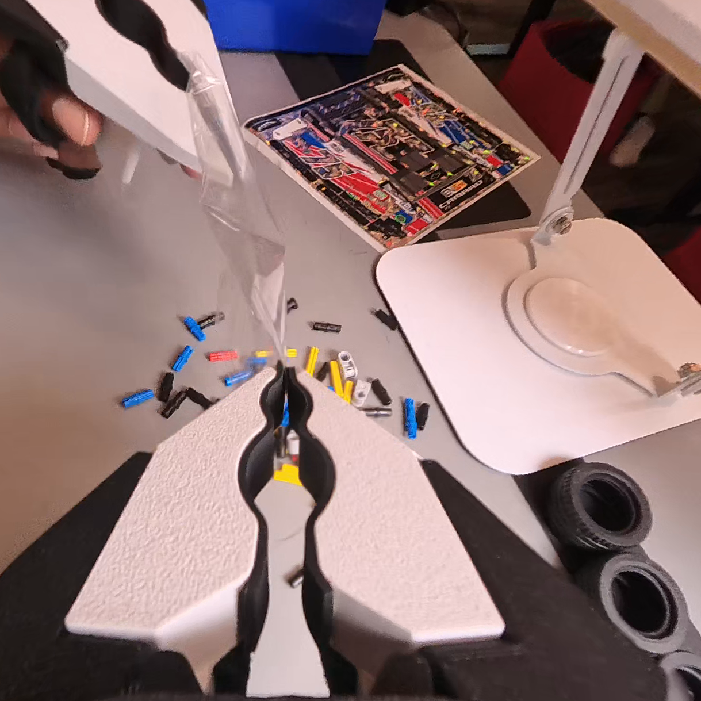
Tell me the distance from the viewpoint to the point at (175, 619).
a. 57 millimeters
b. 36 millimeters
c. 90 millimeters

a. 57 millimeters

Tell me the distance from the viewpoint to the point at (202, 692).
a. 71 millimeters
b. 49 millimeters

b. 49 millimeters

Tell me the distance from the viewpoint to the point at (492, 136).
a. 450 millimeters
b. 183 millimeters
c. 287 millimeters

a. 450 millimeters

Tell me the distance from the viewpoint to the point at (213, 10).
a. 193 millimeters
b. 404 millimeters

b. 404 millimeters

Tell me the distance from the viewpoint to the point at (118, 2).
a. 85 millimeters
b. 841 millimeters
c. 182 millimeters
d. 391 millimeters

c. 182 millimeters

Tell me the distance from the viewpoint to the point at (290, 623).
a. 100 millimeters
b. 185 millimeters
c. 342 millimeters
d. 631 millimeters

b. 185 millimeters

